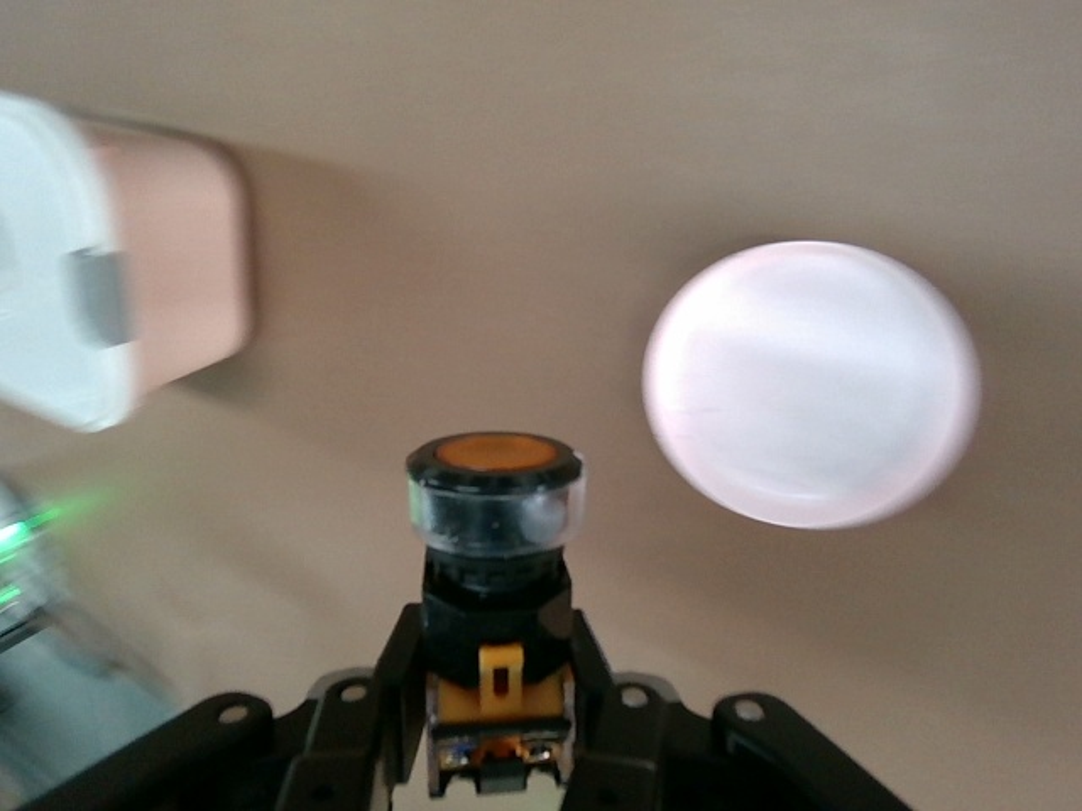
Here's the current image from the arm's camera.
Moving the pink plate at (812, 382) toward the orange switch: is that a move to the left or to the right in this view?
left

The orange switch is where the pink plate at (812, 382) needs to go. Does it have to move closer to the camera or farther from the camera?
closer

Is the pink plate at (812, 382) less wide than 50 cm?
yes

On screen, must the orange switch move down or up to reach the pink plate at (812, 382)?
up

